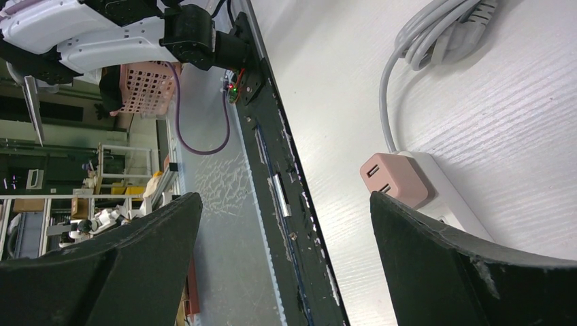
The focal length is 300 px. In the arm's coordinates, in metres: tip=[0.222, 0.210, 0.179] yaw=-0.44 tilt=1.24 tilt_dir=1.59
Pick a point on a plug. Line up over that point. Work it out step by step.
Plug: pixel (393, 176)
Where the gripper would land: (443, 198)
Offset right in the picture ≈ 0.001 m
Offset up in the picture ≈ 0.015 m
Picture right, in the arm's axes = (cos(yaw), sin(yaw)) = (cos(-0.44), sin(-0.44)) = (0.905, -0.426)
Picture up, in the arm's axes = (-sin(yaw), cos(yaw)) = (0.426, 0.905)
Move = offset right · picture right + offset up · picture up = 0.001 · (0.905, -0.426) + 0.015 · (0.426, 0.905) = (0.007, 0.013) m
Goal = tip + move = (0.222, 0.210) + (0.007, 0.013) = (0.229, 0.223) m
Length of the move = √(0.007² + 0.013²) = 0.015 m
Lined up before the move (within 0.02 m)? 0.015 < 0.02, so yes
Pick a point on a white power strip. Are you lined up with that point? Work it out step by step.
White power strip: pixel (448, 208)
Where the gripper would land: (443, 198)
Offset right in the picture ≈ 0.018 m
Offset up in the picture ≈ -0.008 m
Picture right, in the arm's axes = (cos(yaw), sin(yaw)) = (cos(-0.44), sin(-0.44)) = (0.905, -0.426)
Picture up, in the arm's axes = (-sin(yaw), cos(yaw)) = (0.426, 0.905)
Move = offset right · picture right + offset up · picture up = 0.018 · (0.905, -0.426) + (-0.008) · (0.426, 0.905) = (0.013, -0.015) m
Goal = tip + move = (0.222, 0.210) + (0.013, -0.015) = (0.235, 0.195) m
Length of the move = √(0.013² + (-0.015)²) = 0.01985 m
Lined up (within 0.02 m)? 0.01985 < 0.02, so yes
